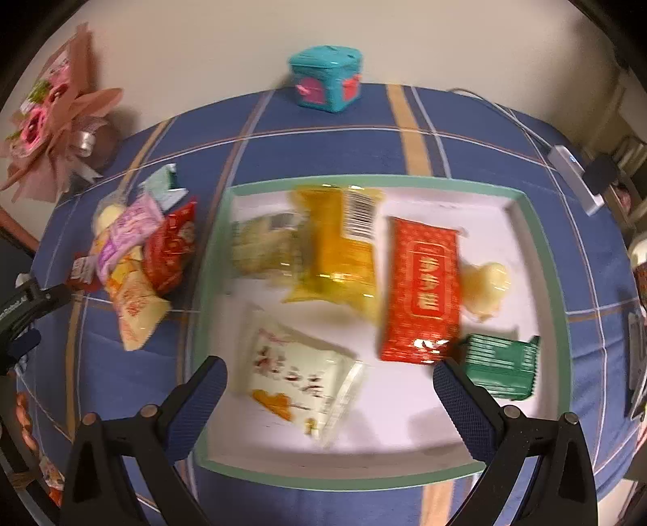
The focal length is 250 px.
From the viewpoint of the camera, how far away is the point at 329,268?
15.1 centimetres

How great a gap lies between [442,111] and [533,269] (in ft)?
0.837

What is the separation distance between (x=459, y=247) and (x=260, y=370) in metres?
0.175

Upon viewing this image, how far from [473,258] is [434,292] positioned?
0.059 m

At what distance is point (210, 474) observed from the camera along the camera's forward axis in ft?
0.466

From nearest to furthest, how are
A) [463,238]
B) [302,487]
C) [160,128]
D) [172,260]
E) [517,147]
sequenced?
[302,487] → [172,260] → [463,238] → [517,147] → [160,128]

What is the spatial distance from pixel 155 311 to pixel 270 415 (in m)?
0.124

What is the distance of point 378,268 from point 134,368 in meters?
0.247

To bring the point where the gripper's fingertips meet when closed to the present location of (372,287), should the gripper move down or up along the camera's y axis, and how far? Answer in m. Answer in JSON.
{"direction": "up", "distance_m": 0.035}

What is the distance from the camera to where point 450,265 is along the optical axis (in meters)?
0.175

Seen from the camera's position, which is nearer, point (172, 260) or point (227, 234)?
point (172, 260)

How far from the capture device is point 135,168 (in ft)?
0.942

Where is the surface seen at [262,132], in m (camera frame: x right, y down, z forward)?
(-0.083, -0.195, 0.268)

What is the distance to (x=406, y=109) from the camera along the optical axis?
269mm

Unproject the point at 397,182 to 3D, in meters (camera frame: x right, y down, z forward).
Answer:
(0.060, -0.088, 0.194)

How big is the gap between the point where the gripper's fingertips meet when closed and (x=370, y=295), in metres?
0.050

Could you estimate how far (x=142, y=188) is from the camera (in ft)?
0.745

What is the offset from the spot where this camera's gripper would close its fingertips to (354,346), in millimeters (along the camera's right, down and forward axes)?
(18, 7, 43)

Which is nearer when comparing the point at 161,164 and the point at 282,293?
the point at 282,293

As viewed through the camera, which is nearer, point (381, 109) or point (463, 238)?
point (463, 238)

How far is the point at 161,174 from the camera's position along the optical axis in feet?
0.756

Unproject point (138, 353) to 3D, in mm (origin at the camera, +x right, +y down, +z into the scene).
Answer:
(-184, 66, 183)

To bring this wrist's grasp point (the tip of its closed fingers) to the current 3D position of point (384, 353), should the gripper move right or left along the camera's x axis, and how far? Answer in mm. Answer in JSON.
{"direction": "right", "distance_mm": 38}

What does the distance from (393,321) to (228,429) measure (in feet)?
0.486

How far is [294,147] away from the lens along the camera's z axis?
0.249 meters

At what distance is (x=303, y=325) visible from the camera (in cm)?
18.0

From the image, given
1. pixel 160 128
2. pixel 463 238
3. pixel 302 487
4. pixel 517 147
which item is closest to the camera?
pixel 302 487
